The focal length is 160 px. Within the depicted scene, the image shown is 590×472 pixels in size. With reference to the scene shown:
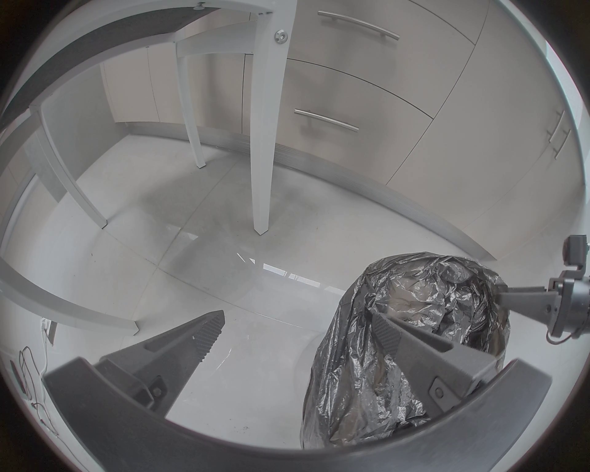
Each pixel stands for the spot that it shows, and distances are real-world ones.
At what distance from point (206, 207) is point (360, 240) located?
17.12 inches

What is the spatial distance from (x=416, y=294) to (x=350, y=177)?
1.577 ft

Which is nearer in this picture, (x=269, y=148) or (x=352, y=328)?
(x=352, y=328)

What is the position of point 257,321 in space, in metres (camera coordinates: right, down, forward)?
(-0.074, 0.169, 0.282)

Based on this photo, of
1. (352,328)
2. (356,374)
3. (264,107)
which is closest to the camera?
(356,374)

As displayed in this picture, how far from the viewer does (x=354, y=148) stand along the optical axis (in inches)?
14.39

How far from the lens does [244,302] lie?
296mm

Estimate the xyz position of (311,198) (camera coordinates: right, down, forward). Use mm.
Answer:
(48, -112, 479)

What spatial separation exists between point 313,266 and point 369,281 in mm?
253

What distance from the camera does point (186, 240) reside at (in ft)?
1.09

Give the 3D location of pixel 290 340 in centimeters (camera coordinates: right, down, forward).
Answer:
(-1.0, 20.6, 27.5)

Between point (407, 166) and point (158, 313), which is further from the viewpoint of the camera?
point (407, 166)

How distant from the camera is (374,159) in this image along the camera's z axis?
37.1 cm

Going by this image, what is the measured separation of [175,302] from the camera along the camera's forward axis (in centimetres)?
26.1

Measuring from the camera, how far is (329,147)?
38.3 cm

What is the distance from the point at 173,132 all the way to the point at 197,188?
0.38m

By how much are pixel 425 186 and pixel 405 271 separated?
1.418 feet

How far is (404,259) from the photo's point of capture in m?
0.12

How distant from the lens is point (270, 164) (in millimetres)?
222

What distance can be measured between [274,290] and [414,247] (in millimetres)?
493

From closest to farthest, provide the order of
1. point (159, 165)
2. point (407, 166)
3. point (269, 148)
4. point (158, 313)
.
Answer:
point (269, 148) → point (158, 313) → point (407, 166) → point (159, 165)

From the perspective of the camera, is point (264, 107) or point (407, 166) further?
point (407, 166)

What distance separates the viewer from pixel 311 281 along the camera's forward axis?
0.35 m
